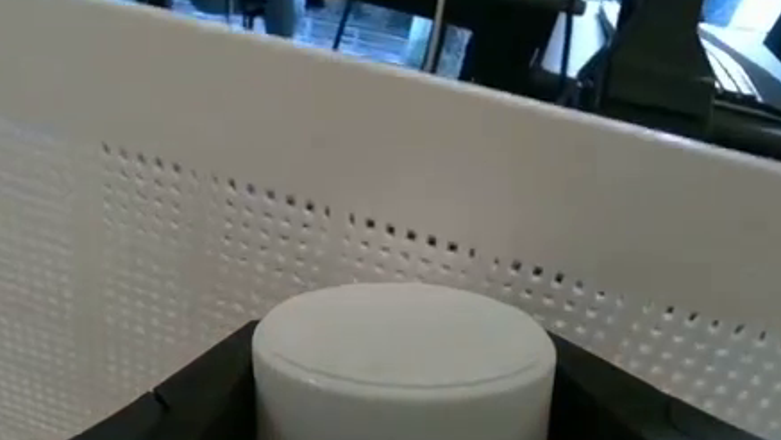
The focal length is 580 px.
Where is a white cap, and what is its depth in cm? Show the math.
Location: (404, 367)
Endpoints: (258, 407), (547, 407)
Span in pixels = 547 − 258 = 289 px
Physical span ≈ 4.0 cm
Distance from the camera = focal length × physical span ÷ span in pixels = 580 × 4.0 ÷ 289 = 8.0 cm
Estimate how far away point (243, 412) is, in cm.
8.3
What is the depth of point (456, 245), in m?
0.11
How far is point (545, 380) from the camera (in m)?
0.08
